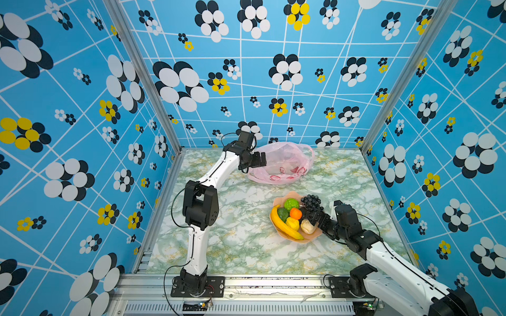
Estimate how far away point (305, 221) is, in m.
0.852
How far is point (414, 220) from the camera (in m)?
0.870
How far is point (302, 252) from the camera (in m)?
0.836
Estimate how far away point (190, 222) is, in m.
0.587
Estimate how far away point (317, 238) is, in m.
0.870
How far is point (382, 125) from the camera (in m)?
1.084
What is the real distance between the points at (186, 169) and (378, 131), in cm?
113.3
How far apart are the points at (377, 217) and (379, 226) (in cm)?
4.9
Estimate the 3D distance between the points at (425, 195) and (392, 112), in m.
0.451
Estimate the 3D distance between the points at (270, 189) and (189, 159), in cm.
52.9
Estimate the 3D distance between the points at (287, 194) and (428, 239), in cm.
61.0
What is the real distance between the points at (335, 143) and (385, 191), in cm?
39.2
